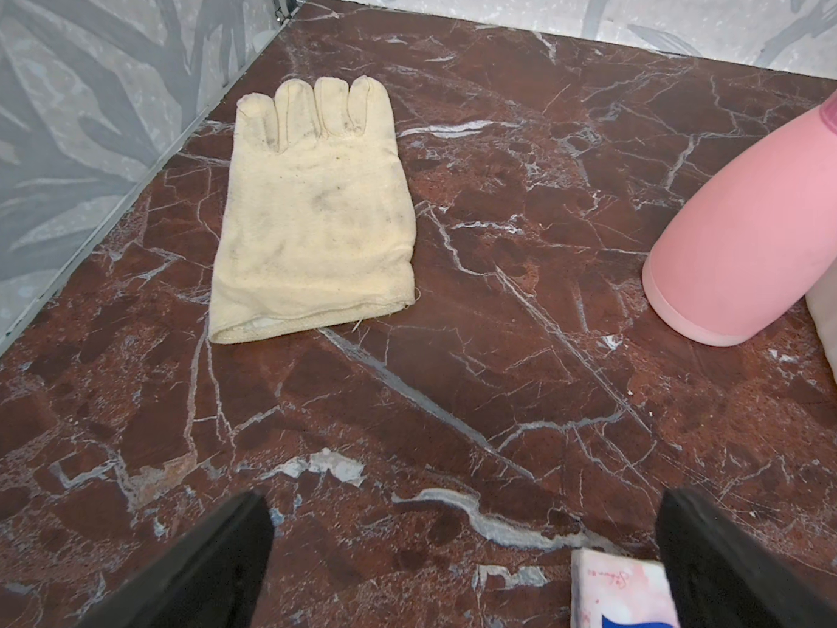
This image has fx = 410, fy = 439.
If the beige glove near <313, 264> tows the pink spray bottle near <746, 247> behind it, which way is the pair heading in the image, right or left?
[1] left
[2] right
1
A hand sweeping in sideways from the left side of the frame would come level with which one first, the beige glove or the pink spray bottle near <746, 247>?
[1] the pink spray bottle
[2] the beige glove
2
